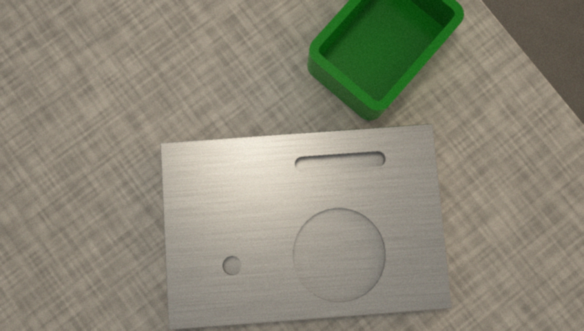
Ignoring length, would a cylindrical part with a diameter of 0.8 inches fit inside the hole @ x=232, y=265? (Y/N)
N
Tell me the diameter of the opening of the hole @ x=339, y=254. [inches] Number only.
1.9
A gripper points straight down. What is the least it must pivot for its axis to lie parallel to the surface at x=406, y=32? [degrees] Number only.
90
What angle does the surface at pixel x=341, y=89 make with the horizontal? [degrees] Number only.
90
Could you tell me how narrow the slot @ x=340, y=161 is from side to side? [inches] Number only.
0.3
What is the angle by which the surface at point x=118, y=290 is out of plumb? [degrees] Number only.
90
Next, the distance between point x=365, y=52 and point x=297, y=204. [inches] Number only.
3.6
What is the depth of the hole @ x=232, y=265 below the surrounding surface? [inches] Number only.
0.2
